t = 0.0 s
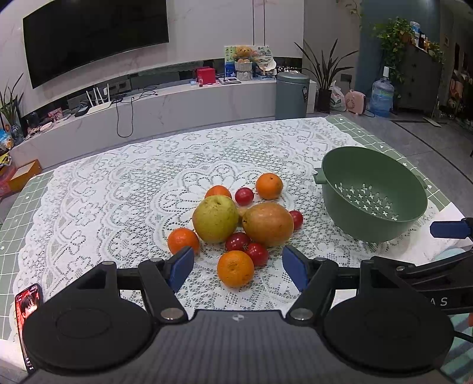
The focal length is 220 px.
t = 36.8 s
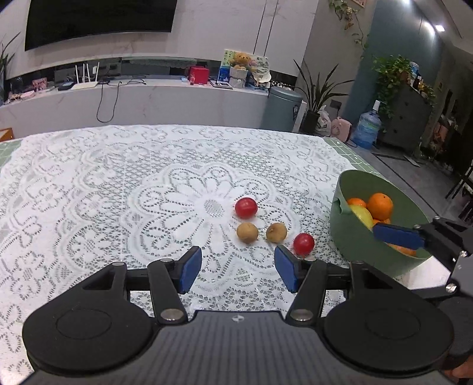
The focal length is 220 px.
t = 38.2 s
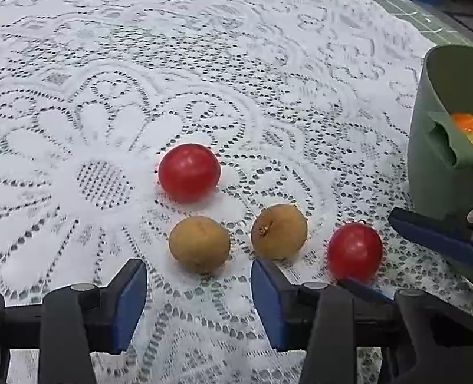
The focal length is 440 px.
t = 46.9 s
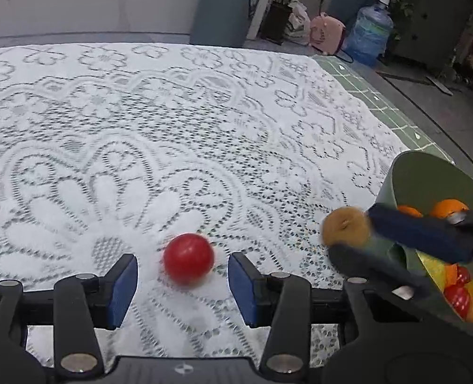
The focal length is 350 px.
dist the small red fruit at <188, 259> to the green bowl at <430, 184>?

240 millimetres

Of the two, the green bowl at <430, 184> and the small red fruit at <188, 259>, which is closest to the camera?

The small red fruit

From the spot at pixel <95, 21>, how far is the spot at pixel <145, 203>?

1355 millimetres

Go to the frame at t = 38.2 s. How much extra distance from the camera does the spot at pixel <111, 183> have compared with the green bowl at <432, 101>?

31 millimetres

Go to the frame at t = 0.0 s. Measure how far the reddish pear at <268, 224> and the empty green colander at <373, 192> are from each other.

263 millimetres

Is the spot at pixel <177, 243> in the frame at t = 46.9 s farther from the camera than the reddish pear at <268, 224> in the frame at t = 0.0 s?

Nope

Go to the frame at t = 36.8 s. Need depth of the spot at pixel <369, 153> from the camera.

2074 millimetres

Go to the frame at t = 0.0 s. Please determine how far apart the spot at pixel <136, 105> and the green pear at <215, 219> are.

1467 millimetres

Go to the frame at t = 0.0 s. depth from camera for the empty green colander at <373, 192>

387 millimetres

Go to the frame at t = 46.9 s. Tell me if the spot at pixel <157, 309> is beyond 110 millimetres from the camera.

Yep

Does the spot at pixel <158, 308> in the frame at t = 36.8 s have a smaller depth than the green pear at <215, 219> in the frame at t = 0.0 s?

Yep

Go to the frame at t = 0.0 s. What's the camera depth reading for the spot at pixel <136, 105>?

1366 millimetres

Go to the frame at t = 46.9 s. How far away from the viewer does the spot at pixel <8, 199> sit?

206 millimetres

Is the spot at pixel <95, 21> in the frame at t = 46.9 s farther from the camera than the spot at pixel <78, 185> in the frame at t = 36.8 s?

Yep

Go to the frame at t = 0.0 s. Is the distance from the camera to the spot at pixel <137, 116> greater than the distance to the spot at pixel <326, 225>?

Yep

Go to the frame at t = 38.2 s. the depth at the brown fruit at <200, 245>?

189 millimetres

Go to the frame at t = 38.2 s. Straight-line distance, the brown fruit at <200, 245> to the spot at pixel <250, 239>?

31 millimetres

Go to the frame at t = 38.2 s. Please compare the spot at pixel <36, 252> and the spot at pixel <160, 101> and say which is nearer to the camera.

The spot at pixel <36, 252>

